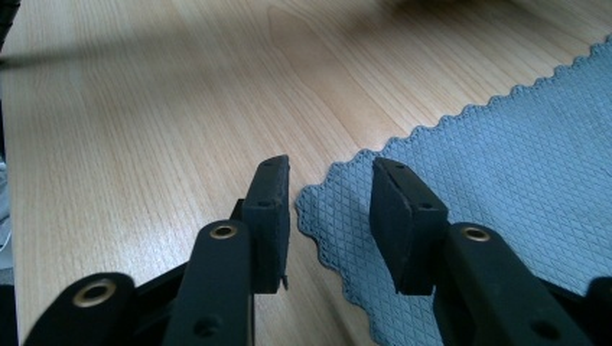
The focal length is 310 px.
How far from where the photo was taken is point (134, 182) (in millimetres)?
122

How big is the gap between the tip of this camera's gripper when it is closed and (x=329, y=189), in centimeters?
0.8

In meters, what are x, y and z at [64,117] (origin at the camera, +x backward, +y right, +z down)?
(-0.139, -0.107, -0.025)

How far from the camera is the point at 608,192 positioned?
11.9 cm

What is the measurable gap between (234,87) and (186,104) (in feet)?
0.076

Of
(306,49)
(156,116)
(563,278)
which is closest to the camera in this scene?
(563,278)

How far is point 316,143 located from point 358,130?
0.019 meters

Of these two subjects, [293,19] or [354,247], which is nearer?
[354,247]

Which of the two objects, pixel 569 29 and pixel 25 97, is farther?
pixel 569 29

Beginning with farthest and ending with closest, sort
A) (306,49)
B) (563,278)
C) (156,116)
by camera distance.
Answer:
(306,49) > (156,116) > (563,278)

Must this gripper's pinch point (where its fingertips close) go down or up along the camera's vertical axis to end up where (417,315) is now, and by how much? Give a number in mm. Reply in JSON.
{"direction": "down", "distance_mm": 37}

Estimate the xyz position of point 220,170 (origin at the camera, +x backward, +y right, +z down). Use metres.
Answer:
(-0.125, -0.034, -0.001)

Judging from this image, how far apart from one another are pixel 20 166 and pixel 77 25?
91mm

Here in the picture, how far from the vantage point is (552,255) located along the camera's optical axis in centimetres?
10.7

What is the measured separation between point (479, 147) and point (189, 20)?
161 mm

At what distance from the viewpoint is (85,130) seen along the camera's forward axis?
13.5 centimetres

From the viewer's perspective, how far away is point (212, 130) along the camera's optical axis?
0.442 feet

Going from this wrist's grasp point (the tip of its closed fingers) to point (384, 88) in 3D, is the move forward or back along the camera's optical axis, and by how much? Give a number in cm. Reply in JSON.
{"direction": "forward", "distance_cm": 3.4}

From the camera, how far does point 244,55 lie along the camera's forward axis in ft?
0.519

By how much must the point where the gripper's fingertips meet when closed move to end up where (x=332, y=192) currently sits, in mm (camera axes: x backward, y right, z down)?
(-7, 2, 1)

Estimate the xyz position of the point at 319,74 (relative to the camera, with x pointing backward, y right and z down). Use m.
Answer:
(-0.151, 0.007, -0.048)

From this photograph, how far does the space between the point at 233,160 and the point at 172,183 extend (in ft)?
0.081

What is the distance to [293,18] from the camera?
17.3 centimetres

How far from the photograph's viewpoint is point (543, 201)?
11.7cm

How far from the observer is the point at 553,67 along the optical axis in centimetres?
15.4

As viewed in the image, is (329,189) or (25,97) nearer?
(329,189)
